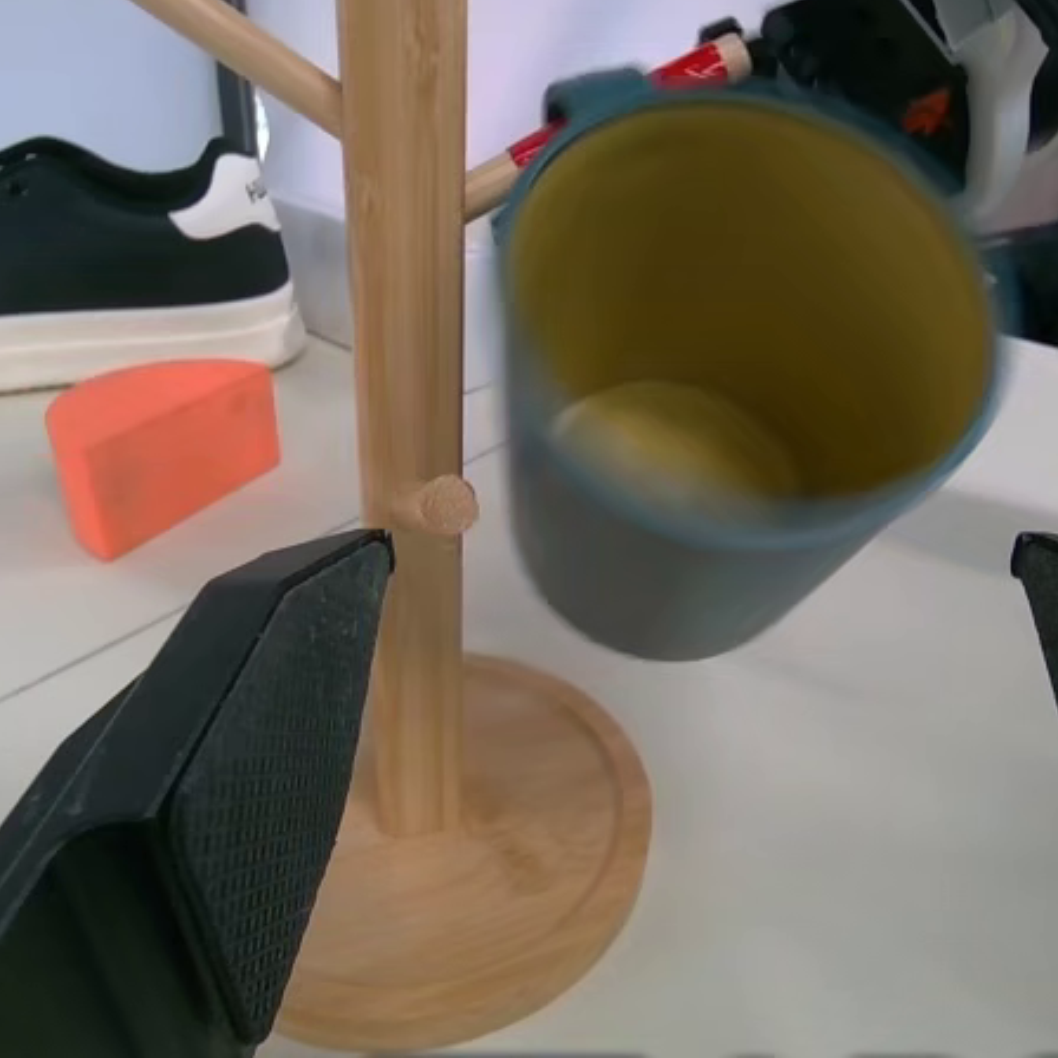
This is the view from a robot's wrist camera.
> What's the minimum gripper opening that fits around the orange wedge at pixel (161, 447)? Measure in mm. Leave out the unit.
64
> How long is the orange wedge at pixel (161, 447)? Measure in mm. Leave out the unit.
93
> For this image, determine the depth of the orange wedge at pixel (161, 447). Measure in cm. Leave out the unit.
36.1
